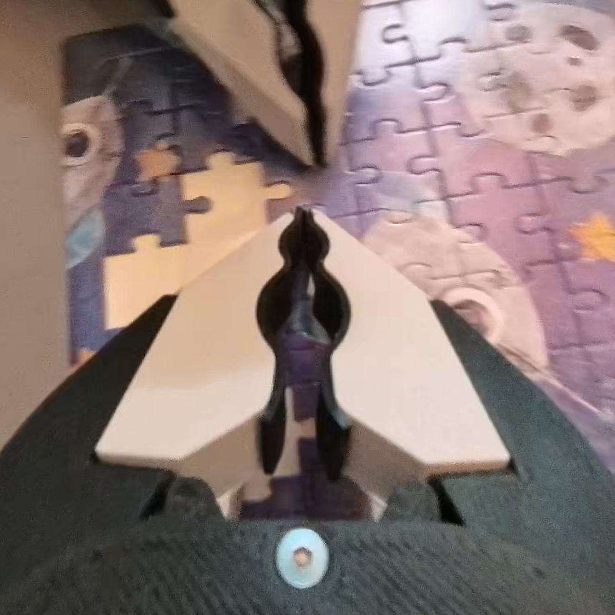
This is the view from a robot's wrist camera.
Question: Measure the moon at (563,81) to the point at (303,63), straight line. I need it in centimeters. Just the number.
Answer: 9.5

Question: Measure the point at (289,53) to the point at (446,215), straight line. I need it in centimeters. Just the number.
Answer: 8.8

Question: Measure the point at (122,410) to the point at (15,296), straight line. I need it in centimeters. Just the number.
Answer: 12.1

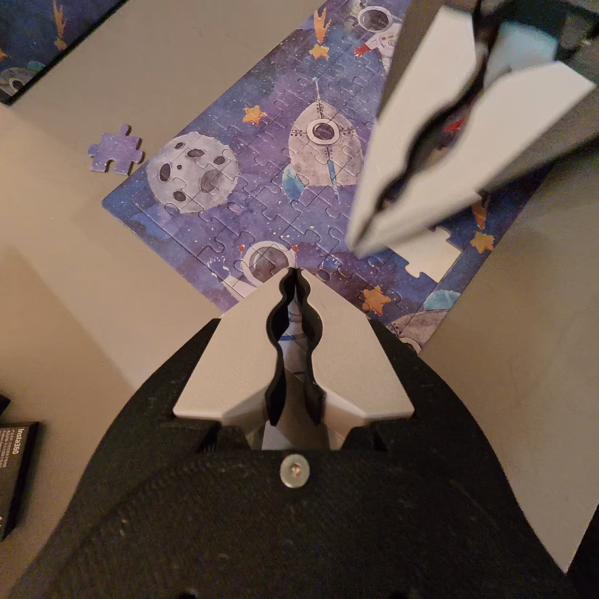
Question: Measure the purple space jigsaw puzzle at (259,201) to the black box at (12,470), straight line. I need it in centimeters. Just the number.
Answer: 19.3

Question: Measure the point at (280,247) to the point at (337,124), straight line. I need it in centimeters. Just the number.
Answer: 10.1

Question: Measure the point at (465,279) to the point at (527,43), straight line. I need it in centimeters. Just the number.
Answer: 10.5

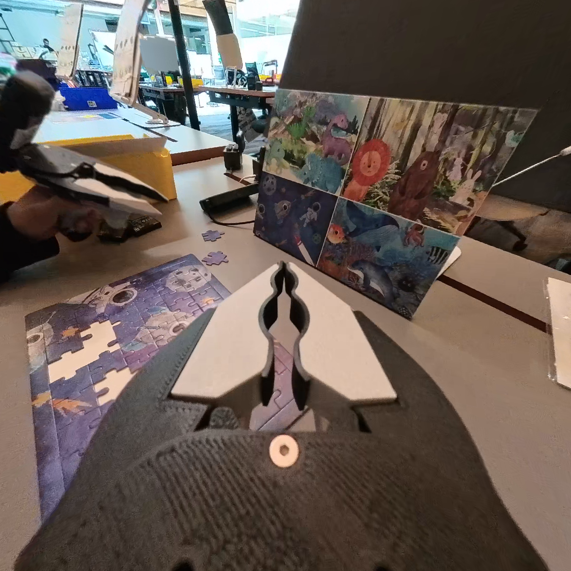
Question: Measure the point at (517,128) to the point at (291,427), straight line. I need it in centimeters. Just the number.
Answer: 32.1

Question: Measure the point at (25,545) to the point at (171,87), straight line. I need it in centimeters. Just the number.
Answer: 466.8

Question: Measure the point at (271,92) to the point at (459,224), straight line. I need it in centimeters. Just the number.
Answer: 239.2

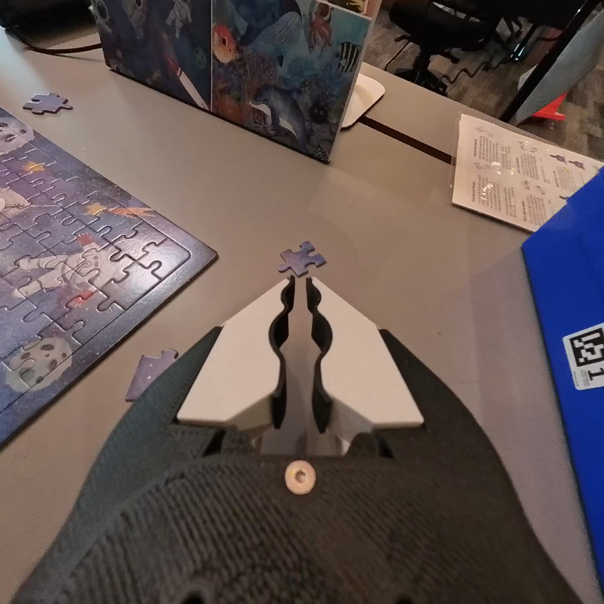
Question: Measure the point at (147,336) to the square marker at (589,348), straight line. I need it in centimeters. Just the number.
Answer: 29.9

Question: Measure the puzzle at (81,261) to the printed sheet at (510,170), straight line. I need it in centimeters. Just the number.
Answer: 47.2

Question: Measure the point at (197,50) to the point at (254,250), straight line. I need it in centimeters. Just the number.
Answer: 23.2

